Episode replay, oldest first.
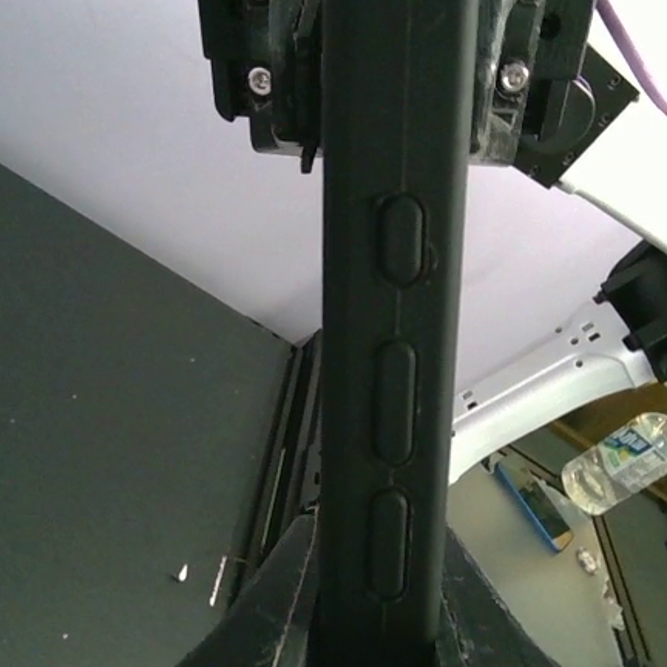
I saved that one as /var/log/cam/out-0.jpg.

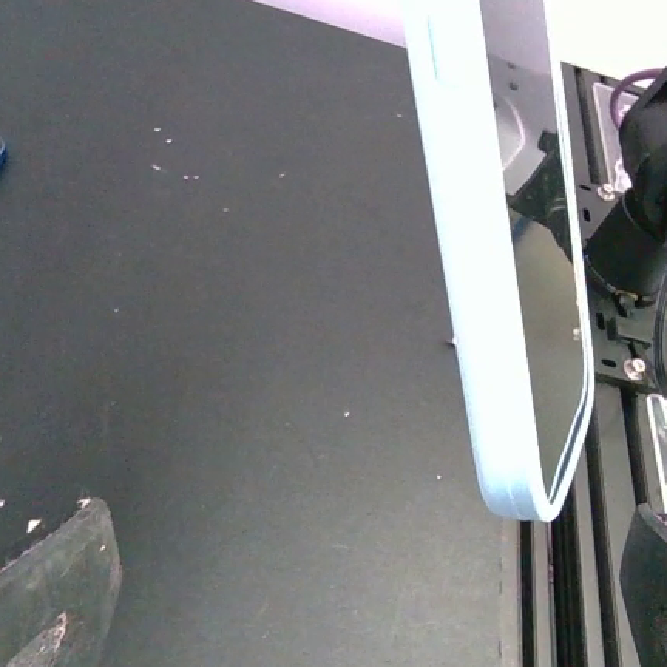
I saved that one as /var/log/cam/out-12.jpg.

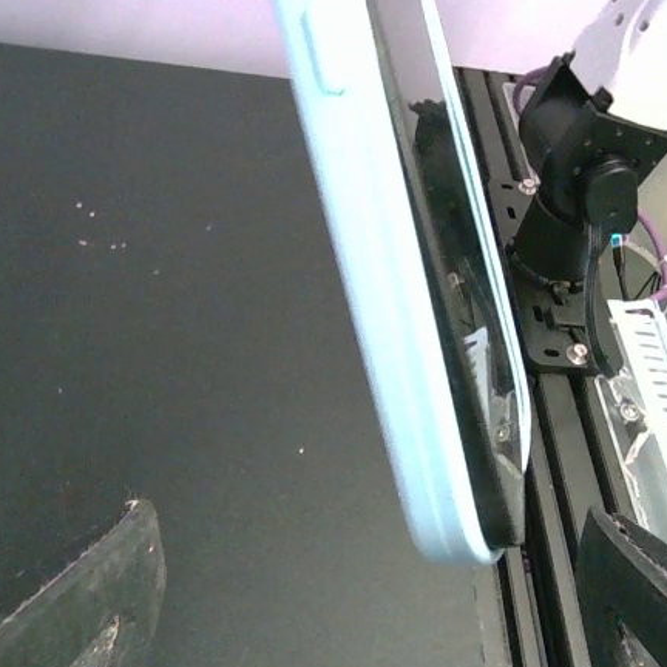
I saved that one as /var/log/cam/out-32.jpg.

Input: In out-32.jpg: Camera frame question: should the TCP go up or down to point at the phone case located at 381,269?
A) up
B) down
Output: A
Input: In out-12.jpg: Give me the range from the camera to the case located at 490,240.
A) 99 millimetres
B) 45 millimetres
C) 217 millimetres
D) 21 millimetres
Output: A
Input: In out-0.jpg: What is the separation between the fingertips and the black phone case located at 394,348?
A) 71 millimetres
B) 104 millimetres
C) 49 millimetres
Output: C
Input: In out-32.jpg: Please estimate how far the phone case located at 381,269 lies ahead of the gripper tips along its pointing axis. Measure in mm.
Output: 16 millimetres
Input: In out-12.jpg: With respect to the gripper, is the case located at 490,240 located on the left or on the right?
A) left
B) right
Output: B
